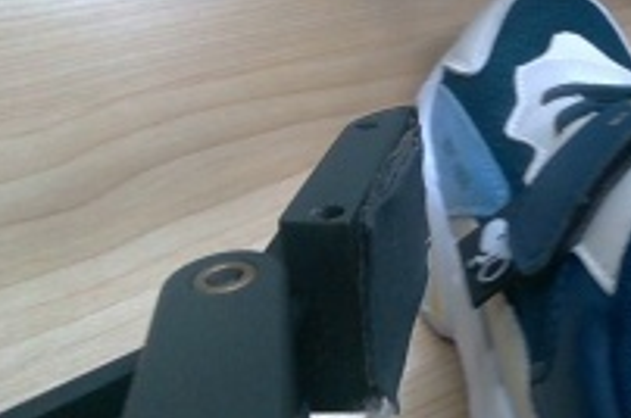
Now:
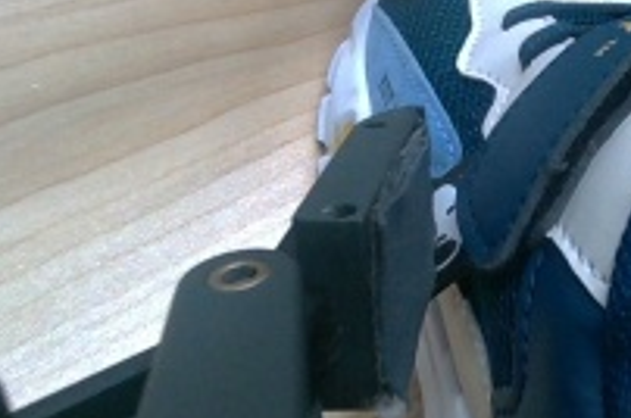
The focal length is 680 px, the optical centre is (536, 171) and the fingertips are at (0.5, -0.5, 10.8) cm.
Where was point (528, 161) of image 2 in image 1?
[560, 198]
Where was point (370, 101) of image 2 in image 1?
[434, 157]
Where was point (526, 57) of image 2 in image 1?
[559, 126]
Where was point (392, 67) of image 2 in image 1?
[453, 131]
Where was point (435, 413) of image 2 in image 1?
[479, 403]
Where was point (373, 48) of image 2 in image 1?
[437, 116]
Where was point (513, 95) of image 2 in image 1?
[549, 153]
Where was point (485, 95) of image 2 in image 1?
[527, 153]
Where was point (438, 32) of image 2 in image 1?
[491, 106]
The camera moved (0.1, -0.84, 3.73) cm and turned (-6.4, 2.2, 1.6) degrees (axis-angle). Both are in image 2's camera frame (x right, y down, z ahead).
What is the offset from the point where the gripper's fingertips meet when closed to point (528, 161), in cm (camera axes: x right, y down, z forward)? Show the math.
Match in image 1: (560, 198)
Lens distortion: small
Without the rotation = (560, 198) rotated by (6.4, -2.2, -1.6) degrees = (534, 122)
Shift in y = 122 − 161 = -39 px
Pixels from centre = 122 − 171 = -49 px
Depth = (focal length × move down − pixels from centre × move ahead) ÷ shift = (680 × (-0.84) − (-49) × 3.73) ÷ (-39) = (-571.2 − (-182.77)) ÷ (-39) = -388.43 ÷ (-39) = 10.0 cm
Right of the camera = (x − centre x) × depth ÷ focal length = (528 − 536) × 10.0 ÷ 680 = -0.1 cm
Down from the camera = (y − centre y) × depth ÷ focal length = (161 − 171) × 10.0 ÷ 680 = -0.1 cm
From the fingertips = (right, down, depth) − fingertips = (-0.1, -0.1, 10.0) − (0.5, -0.5, 10.8) = (-0.6, 0.4, -0.8) cm
Would closing now pinch that exact spot? yes
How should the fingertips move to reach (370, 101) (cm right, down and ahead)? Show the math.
Match in image 1: (434, 157)
Lens distortion: small
Without the rotation = (434, 157) rotated by (6.4, -2.2, -1.6) degrees = (405, 83)
Shift in x = 405 − 370 = 35 px
Pixels from centre = 405 − 536 = -131 px
Depth = (focal length × move right − pixels from centre × move ahead) ÷ shift = (680 × 0.1 − (-131) × 3.73) ÷ 35 = (68 − (-488.63)) ÷ 35 = 556.63 ÷ 35 = 15.9 cm
Right of the camera = (x − centre x) × depth ÷ focal length = (370 − 536) × 15.9 ÷ 680 = -3.9 cm
Down from the camera = (y − centre y) × depth ÷ focal length = (101 − 171) × 15.9 ÷ 680 = -1.6 cm
From the fingertips = (right, down, depth) − fingertips = (-3.9, -1.6, 15.9) − (0.5, -0.5, 10.8) = (-4.4, -1.1, 5.1) cm
Would closing now pinch that exact spot? no
